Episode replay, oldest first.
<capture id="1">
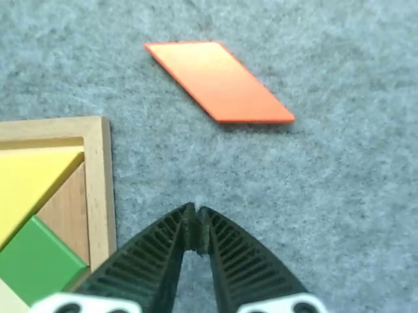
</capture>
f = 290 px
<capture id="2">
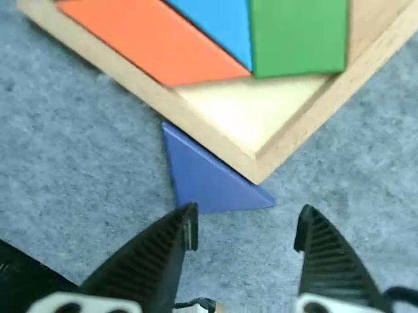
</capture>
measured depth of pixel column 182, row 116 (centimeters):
12.7
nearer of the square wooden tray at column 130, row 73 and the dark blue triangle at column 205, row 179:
square wooden tray
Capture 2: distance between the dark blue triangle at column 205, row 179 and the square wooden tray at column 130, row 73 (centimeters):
5.8
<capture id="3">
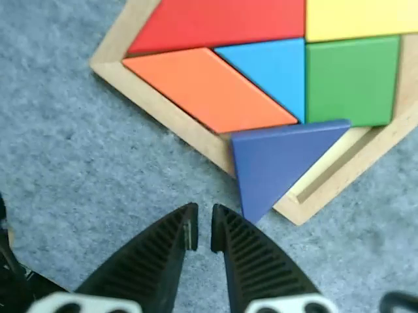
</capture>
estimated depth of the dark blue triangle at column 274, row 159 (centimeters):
12.7
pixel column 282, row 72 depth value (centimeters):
11.6
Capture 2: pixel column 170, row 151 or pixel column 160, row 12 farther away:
pixel column 170, row 151
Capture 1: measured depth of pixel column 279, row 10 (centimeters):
13.7
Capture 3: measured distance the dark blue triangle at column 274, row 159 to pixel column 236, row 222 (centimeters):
3.3
